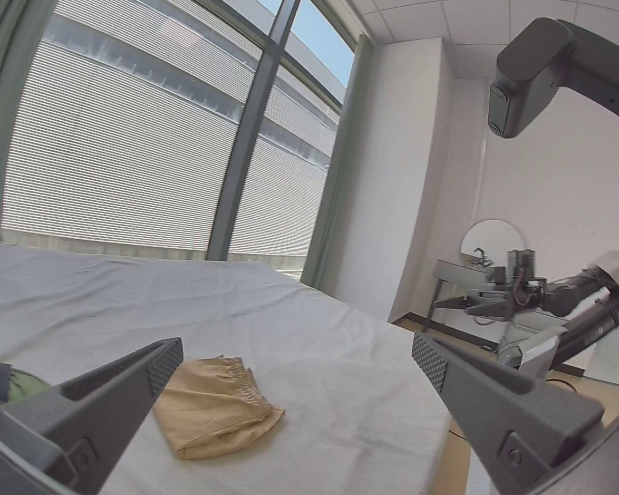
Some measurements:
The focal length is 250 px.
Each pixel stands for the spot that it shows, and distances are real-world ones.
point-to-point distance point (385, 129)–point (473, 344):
242 cm
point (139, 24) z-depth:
82 cm
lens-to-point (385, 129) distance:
220 cm
